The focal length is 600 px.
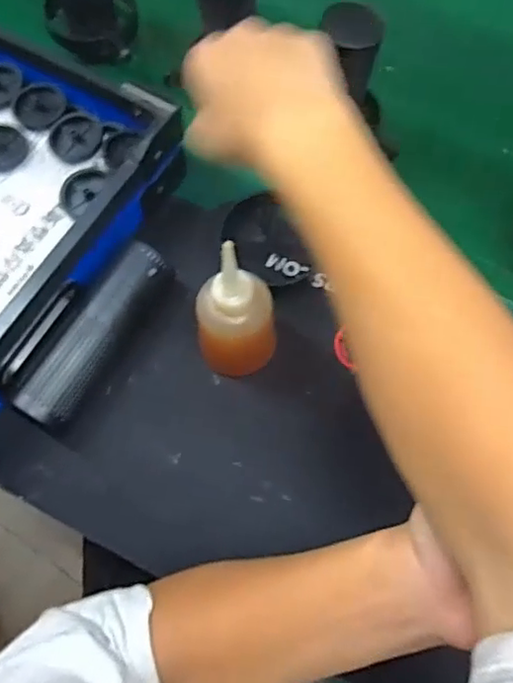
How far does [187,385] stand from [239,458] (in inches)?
2.96

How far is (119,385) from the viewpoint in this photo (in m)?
0.525

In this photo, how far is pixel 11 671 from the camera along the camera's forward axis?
12.20 inches

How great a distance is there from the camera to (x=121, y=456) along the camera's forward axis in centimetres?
51.8

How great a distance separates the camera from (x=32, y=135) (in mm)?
581

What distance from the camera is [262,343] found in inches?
18.83

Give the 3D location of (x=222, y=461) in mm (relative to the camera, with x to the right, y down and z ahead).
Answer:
(-27, 94, 510)

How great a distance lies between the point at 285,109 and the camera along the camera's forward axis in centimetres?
28.4

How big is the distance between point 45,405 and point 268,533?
200mm

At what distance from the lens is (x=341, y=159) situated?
0.273 metres

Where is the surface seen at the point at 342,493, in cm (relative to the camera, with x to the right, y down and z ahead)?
(6.8, 11.5, 49.0)

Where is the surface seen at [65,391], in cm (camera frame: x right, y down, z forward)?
(-15.1, 3.6, 48.6)

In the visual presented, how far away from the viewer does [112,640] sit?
1.194 feet

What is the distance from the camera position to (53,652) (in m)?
0.327
